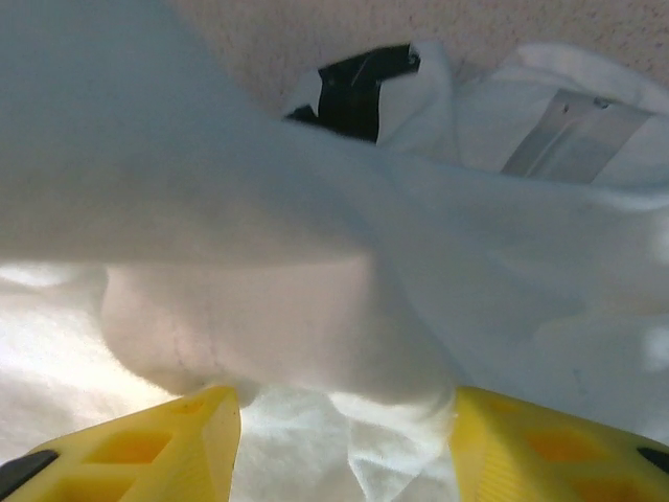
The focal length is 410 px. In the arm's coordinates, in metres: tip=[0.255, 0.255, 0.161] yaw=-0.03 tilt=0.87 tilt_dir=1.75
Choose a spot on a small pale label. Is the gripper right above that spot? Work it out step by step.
Small pale label: at (564, 130)
Where the gripper would land: (342, 407)
Gap right in the image ≈ 0.089 m
Gap up in the image ≈ 0.123 m
Image right, in the arm's axes = (cos(yaw), sin(yaw)) = (cos(-0.03), sin(-0.03)) = (1.000, -0.030)
Image up, in the arm's axes = (-sin(yaw), cos(yaw)) = (0.030, 1.000)
Move = gap right × image right + gap up × image up = 0.089 × (1.000, -0.030) + 0.123 × (0.030, 1.000) = (0.093, 0.120) m
Target = tip + move = (0.255, 0.255) + (0.093, 0.120) = (0.348, 0.375) m
Length of the move = √(0.093² + 0.120²) = 0.152 m
Lined up (within 0.02 m)? 0.152 ≥ 0.02, so no
